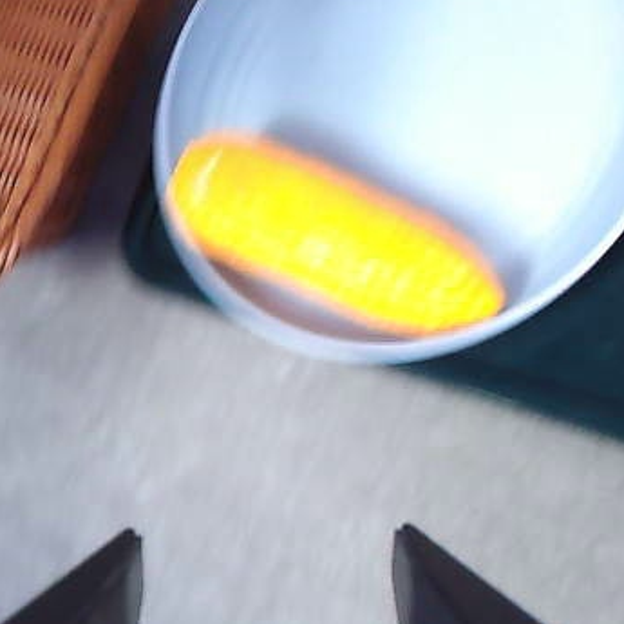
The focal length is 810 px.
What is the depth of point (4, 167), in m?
0.406
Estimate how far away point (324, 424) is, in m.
0.324
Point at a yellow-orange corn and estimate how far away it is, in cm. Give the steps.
Position in the image: (274, 214)
Endpoints: (174, 171), (499, 308)
Span in the image = sqrt((499 - 174)^2 + (308 - 171)^2) = 353 px
Actual span: about 13.3 cm
Depth = focal length * actual span / span in the image = 810 * 13.3 / 353 = 30.5 cm
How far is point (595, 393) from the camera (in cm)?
28.2
